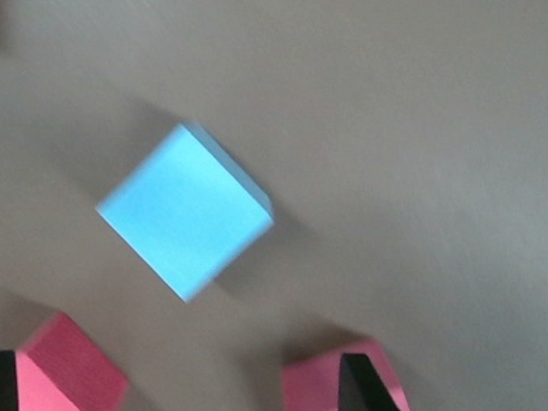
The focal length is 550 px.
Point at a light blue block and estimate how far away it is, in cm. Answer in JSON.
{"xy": [187, 209], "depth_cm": 25.8}
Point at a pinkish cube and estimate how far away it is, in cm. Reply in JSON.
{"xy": [312, 379], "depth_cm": 30.2}
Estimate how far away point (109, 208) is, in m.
0.260
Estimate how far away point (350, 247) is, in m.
0.315
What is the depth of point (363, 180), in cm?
31.0
